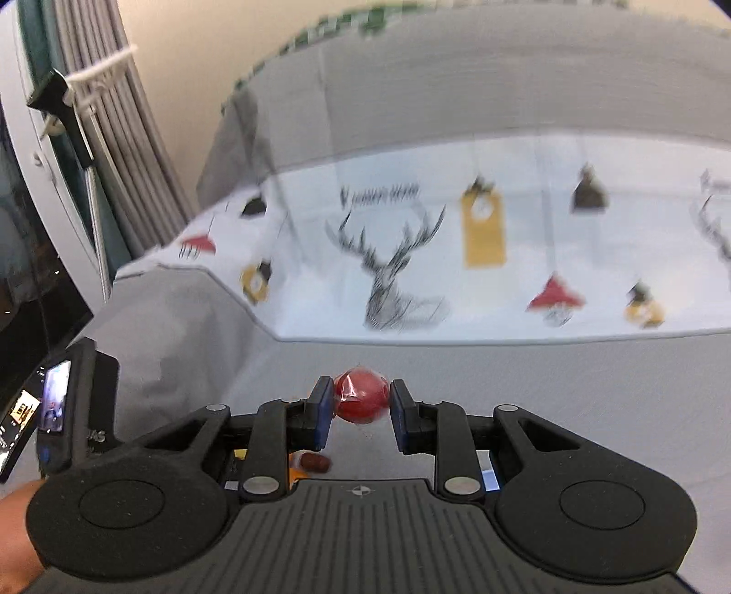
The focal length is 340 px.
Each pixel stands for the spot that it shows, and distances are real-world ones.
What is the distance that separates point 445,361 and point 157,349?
0.354 m

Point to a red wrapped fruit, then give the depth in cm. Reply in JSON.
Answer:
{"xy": [361, 401], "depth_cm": 13.7}

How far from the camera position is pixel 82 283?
77.6cm

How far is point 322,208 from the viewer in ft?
1.813

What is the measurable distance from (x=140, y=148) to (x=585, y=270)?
1082 millimetres

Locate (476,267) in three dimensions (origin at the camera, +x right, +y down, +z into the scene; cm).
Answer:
(16.5, -5.5, 47.4)

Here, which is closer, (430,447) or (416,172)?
(430,447)

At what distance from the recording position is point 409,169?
49.1cm

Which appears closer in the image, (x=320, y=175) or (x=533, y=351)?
(x=533, y=351)

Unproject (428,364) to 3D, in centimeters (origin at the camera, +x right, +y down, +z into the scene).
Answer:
(8.2, 7.4, 41.6)

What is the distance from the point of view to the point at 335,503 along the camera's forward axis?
5.3 centimetres

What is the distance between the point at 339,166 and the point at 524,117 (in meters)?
0.299

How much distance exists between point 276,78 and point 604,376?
0.671m

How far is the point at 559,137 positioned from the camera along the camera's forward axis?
38.9 cm

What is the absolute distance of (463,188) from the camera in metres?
0.471

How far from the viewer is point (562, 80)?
1.163ft

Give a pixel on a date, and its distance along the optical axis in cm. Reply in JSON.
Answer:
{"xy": [315, 462], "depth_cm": 32.7}

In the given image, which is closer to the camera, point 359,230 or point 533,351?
point 533,351

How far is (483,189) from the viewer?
18.08 inches
